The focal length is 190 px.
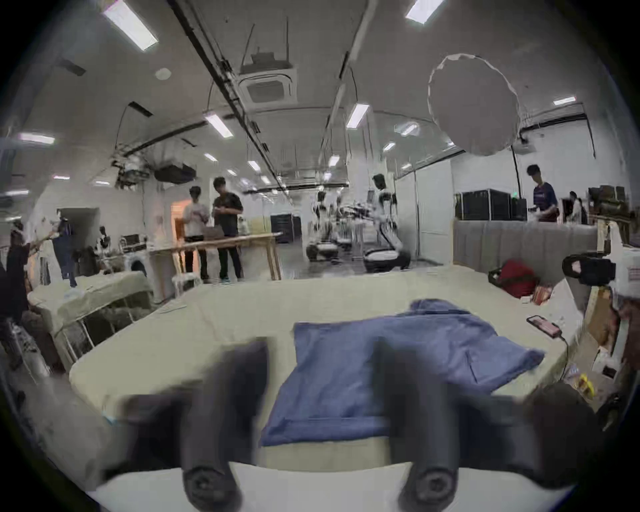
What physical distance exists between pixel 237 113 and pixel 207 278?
12.116 ft

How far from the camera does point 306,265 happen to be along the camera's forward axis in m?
3.98

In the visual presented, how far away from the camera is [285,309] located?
0.81 m

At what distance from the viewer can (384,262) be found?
2.65 metres

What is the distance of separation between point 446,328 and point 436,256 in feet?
9.73

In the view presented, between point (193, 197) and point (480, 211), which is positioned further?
point (480, 211)

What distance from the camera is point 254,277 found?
3350 millimetres

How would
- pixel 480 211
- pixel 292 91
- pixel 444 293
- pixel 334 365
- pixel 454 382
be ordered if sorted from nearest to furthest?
pixel 454 382
pixel 334 365
pixel 444 293
pixel 292 91
pixel 480 211

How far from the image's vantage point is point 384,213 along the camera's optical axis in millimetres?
2608

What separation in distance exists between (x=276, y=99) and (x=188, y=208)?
2.50 m

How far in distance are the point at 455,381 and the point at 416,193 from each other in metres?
3.73

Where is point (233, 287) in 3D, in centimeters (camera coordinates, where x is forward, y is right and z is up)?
(114.8, -56.8, -20.2)

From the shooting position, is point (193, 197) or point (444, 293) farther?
point (193, 197)

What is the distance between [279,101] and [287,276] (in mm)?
3314

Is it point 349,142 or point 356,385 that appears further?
point 349,142

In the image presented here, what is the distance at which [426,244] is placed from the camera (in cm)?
319.3

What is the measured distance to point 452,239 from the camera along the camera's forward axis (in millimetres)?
1275

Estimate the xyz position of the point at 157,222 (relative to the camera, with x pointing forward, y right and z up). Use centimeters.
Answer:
(547.6, -625.9, 130.5)

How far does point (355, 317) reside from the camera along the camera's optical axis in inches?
27.14

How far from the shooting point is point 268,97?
2538 mm

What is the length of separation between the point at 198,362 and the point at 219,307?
0.43m

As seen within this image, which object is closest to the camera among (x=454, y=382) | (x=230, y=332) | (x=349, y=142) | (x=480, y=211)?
(x=454, y=382)

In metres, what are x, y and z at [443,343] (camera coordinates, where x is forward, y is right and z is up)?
(0.433, 0.353, -0.248)
